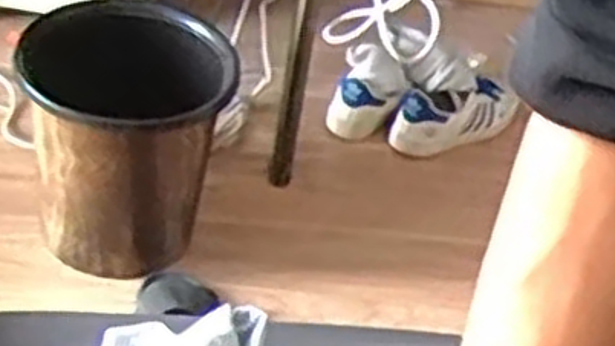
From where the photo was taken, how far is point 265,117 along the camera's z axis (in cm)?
169.3

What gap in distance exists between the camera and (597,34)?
370 mm

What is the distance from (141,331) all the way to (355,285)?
80.9 cm

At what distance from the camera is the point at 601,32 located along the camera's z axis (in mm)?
369

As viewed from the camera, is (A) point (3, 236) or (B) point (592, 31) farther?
(A) point (3, 236)

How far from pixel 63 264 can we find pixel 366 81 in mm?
540

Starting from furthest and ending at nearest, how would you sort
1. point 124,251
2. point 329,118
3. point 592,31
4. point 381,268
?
1. point 329,118
2. point 381,268
3. point 124,251
4. point 592,31

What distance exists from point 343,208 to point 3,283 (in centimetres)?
50.4

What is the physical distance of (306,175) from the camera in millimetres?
1606

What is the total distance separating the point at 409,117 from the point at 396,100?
40 mm

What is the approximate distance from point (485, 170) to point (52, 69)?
2.345 feet

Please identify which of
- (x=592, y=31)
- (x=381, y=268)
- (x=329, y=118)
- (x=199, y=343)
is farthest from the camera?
(x=329, y=118)

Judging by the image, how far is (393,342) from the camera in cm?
77.2

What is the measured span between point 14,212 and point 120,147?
294 millimetres

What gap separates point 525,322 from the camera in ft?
1.294

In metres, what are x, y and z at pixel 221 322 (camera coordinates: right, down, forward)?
(-0.056, 0.097, 0.691)

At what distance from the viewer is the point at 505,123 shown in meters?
1.731

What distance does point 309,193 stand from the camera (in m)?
1.585

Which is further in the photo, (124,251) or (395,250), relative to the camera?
(395,250)

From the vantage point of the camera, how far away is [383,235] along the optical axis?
1.555 m

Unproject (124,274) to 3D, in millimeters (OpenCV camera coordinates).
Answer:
(-233, 130, 1356)

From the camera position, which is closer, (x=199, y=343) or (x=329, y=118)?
(x=199, y=343)

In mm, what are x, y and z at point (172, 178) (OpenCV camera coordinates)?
(-168, 7, 1320)
